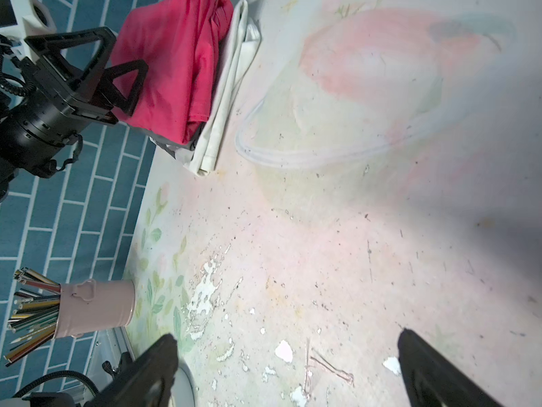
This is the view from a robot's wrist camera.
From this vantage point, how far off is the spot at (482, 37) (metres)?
Its depth is about 0.150 m.
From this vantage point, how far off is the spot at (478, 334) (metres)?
Its depth is about 0.126 m.
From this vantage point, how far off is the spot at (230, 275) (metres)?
Its depth is about 0.290 m.
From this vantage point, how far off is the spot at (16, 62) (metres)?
Its depth is about 0.261 m.
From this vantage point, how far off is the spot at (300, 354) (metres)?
Its depth is about 0.204 m.
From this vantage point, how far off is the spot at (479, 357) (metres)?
Its depth is about 0.124 m.
